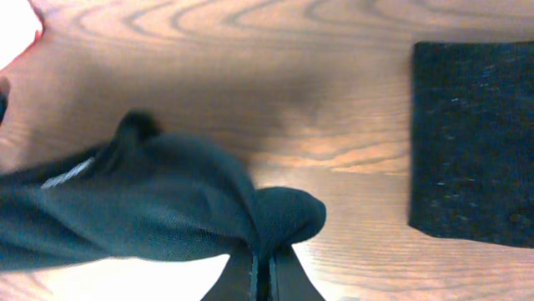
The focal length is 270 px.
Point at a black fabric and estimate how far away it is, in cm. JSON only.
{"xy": [473, 78], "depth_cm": 34.0}
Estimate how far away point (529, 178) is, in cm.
31.7
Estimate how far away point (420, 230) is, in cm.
35.2
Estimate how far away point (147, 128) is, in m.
0.471
